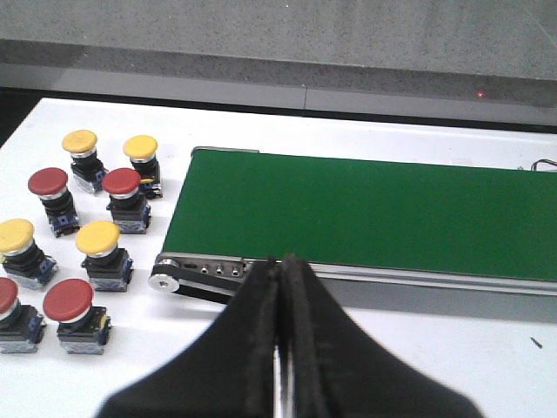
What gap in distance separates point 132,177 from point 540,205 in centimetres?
43.1

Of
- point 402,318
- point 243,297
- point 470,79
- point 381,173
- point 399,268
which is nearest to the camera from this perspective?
point 243,297

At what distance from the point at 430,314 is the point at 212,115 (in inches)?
16.48

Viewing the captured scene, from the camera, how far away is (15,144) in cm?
59.4

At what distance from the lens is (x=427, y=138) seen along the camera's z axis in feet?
2.109

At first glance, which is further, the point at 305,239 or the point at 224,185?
the point at 224,185

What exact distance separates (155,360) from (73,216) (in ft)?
0.626

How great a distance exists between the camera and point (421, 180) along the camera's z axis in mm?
475

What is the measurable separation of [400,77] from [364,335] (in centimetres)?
58.9

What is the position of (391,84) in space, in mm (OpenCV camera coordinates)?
(162, -153, 622)

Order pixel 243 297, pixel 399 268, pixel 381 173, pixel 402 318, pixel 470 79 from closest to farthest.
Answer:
pixel 243 297 → pixel 399 268 → pixel 402 318 → pixel 381 173 → pixel 470 79

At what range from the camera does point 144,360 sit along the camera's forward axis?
0.393m

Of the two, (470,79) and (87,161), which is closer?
(87,161)

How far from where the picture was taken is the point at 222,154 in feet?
1.615

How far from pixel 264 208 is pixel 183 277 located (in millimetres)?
108

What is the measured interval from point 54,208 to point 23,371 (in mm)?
161

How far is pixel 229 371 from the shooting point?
2.48 inches

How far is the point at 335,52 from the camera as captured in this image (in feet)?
2.046

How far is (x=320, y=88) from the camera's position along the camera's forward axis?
63.8 cm

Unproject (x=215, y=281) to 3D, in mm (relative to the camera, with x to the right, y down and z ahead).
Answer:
(-58, 83, 387)

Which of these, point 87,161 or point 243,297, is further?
point 87,161

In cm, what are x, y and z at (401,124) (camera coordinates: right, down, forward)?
(19.0, -10.1, 66.5)

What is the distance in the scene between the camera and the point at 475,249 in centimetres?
41.0
